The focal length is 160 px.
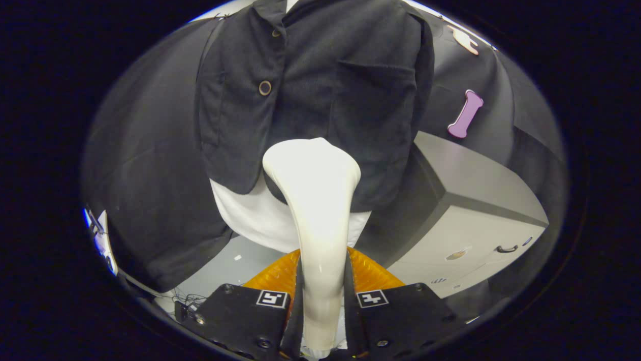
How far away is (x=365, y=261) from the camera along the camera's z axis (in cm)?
10.8

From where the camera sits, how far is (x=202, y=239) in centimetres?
96.6

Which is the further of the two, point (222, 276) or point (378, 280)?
point (222, 276)

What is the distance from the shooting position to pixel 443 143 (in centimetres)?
28.9

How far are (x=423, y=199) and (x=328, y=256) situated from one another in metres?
0.138

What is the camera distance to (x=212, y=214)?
1014mm

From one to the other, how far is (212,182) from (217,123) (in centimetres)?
15.6

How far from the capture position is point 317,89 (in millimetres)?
166

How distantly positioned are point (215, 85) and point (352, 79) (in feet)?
0.759

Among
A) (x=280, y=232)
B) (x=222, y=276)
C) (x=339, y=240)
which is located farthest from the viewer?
(x=222, y=276)

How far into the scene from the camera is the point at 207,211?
0.971 metres

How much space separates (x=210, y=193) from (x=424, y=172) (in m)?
1.197

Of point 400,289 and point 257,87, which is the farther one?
point 257,87

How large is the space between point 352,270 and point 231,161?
0.841 feet

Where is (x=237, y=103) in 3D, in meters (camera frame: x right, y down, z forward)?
(-0.128, -0.136, 0.200)

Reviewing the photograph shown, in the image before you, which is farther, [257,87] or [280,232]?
[280,232]

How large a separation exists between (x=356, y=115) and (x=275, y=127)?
11.1 cm

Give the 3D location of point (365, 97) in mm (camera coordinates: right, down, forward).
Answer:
(51, -110, 161)

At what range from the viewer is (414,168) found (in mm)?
208

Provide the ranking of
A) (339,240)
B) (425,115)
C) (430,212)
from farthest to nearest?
(425,115) > (430,212) > (339,240)

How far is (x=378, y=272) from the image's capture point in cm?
8.9

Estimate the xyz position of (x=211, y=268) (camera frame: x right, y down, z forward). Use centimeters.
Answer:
(-88.1, 78.8, 87.6)

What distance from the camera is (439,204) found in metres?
0.135
